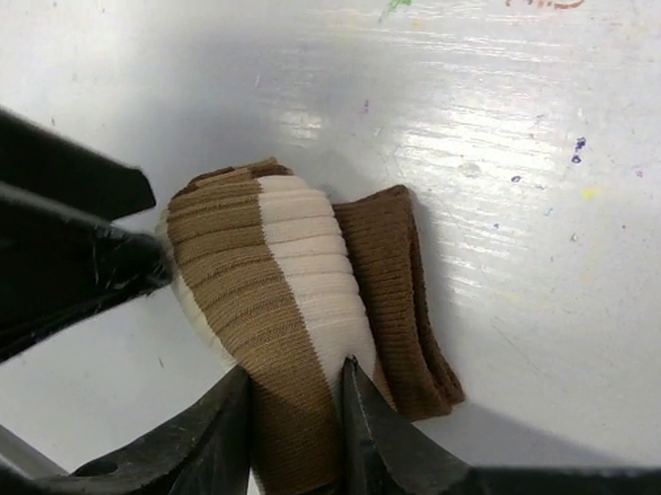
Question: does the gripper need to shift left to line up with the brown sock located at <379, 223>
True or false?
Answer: false

